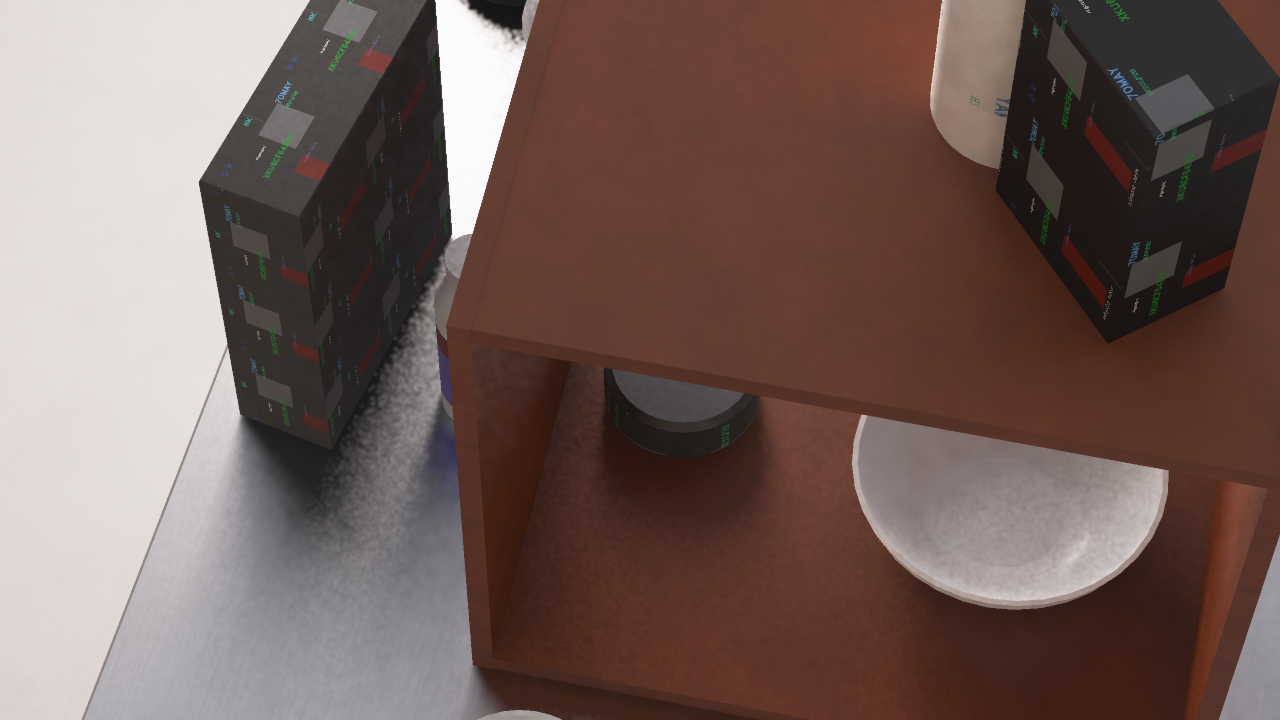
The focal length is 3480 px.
Find the distance between the spot at [1003, 443] and the camera. [metres] Round it. Leave out the unit.
Answer:
1.9
Straight-line distance, the spot at [527, 21] to the box at [329, 209] (metres)? Round it. Leave out the unit.
Answer:
0.3
How far from the camera would you say the box at [329, 209] is (metres)? Round it. Leave out the unit.
Answer:
1.7
Let me know the depth of the spot at [618, 671]. [metres] Round it. Leave out the unit.
Answer:
1.8
How far off is the spot at [527, 21] from whoever took this picture (metres)? Round it. Leave out the unit.
Answer:
2.0
Need depth of the spot at [1150, 555] from the camera. [metres] Round it. Leave out the unit.
Answer:
1.9
